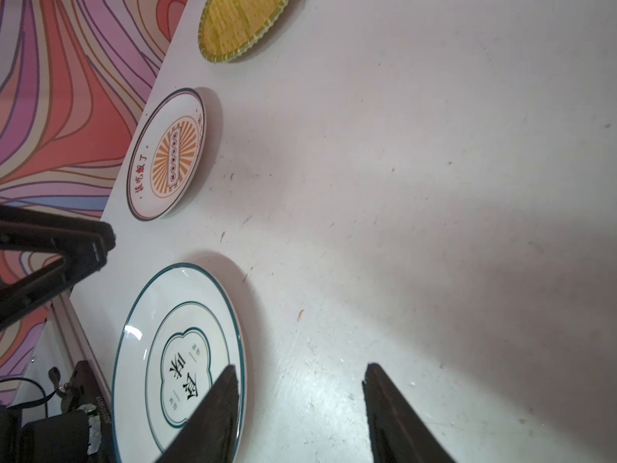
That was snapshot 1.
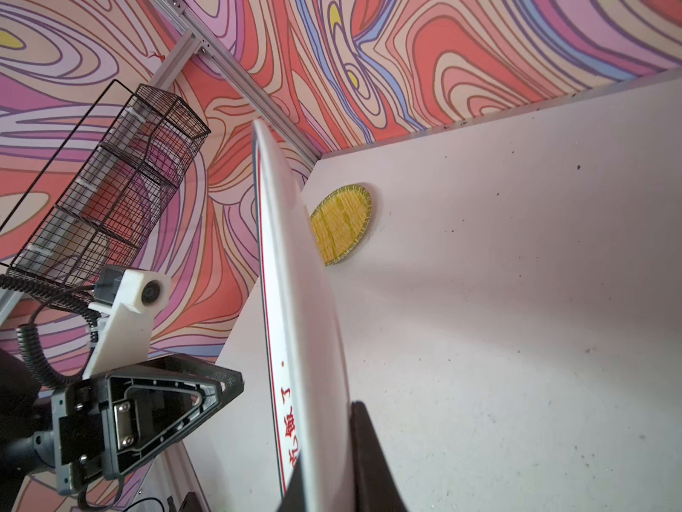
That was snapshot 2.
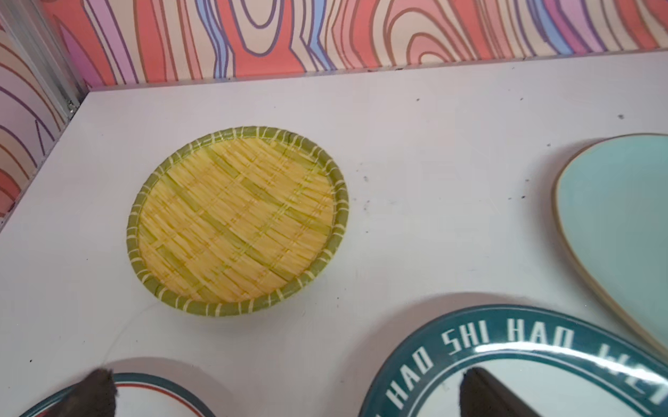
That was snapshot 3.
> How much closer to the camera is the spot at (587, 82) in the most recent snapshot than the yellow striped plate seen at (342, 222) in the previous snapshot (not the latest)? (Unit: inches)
6.4
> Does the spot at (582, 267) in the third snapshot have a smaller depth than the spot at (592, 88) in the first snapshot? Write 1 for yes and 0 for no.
0
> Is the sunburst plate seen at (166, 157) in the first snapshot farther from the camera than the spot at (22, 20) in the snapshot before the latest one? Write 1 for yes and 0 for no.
0
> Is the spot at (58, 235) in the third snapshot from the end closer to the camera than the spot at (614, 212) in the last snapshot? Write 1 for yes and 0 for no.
1
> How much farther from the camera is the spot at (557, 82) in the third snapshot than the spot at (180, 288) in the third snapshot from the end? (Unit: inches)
5.4
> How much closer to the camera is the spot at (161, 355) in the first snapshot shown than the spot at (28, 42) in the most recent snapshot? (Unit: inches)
3.5
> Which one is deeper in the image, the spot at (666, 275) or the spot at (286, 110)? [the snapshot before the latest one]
spot at (286, 110)
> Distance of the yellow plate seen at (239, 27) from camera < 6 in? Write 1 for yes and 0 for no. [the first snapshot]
0
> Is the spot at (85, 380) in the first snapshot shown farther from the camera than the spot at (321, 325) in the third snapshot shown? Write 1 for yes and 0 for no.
1
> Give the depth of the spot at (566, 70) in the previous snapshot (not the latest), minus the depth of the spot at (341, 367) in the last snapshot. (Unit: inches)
6.2
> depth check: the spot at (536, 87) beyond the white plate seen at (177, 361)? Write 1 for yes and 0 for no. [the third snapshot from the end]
0
